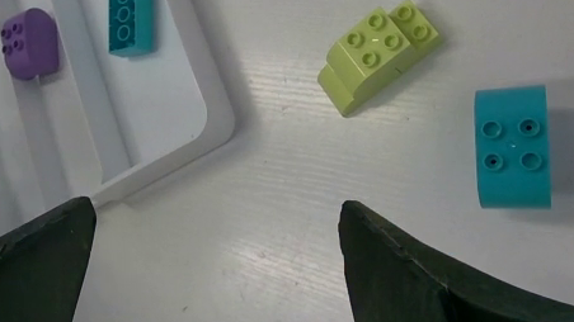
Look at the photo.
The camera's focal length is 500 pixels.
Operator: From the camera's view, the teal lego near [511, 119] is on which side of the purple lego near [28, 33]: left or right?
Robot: Right.
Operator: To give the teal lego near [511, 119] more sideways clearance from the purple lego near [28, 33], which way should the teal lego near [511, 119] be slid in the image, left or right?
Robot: Right.
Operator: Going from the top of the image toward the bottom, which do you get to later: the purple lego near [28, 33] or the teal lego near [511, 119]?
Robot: The teal lego.
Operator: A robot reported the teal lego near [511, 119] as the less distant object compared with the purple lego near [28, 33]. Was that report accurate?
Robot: Yes.
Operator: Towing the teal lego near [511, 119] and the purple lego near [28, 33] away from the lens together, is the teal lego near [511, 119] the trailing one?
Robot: Yes.
